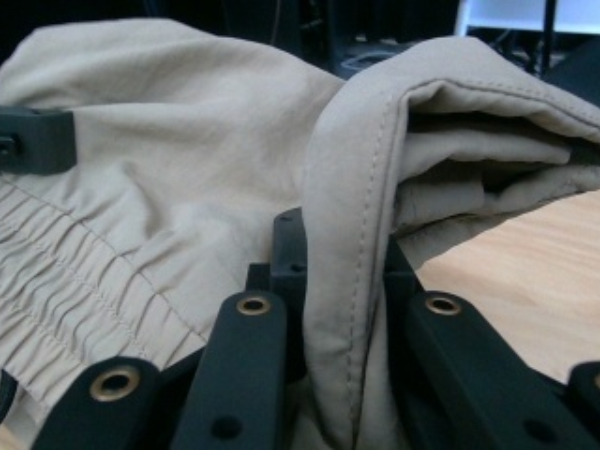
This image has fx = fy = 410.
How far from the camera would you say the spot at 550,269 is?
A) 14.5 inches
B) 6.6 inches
A
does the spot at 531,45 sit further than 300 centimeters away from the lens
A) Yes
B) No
B
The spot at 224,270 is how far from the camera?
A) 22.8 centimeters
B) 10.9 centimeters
B
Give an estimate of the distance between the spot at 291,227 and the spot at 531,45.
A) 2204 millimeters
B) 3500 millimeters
A
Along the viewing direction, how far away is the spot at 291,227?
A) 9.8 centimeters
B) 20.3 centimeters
A
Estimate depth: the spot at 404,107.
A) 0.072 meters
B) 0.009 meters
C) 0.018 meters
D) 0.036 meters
A
